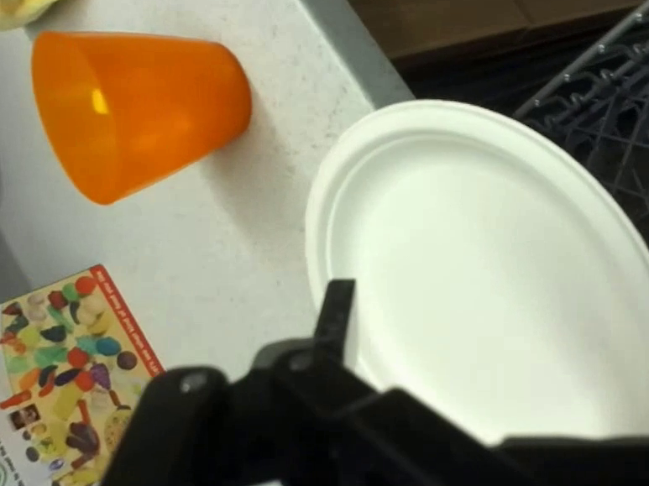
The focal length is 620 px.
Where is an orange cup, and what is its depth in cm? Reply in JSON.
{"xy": [145, 112], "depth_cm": 26.5}
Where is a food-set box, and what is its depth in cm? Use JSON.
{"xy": [52, 389], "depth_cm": 47.7}
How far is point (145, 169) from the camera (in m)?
0.275
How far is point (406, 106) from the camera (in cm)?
22.7
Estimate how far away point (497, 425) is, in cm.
27.2
